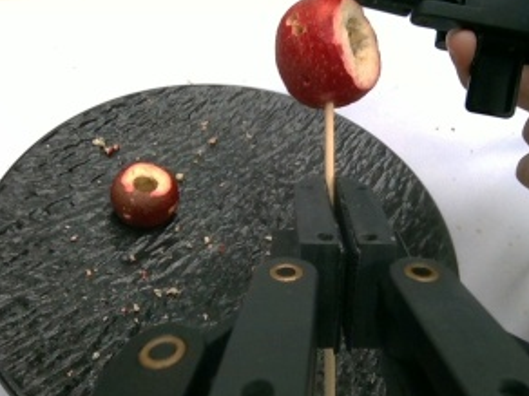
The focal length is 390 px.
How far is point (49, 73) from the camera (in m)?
0.261
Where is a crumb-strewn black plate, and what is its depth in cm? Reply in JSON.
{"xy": [64, 299], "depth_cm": 14.4}
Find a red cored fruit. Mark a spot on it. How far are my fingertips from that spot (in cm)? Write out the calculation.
Where the fingertips would meet: pixel (323, 214), depth ~ 11.4 cm
Red cored fruit: pixel (144, 187), depth ~ 17.4 cm
Forward = object depth - fingertip depth = 17.4 - 11.4 = 6.0 cm
Right of the fingertips ~ -7.4 cm
Down from the fingertips ~ -0.8 cm
Total distance = sqrt(forward**2 + right**2 + down**2) = sqrt(6.0**2 + (-7.4)**2 + (-0.8)**2) = 9.6 cm
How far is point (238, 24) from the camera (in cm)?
36.6
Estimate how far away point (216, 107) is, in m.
0.242
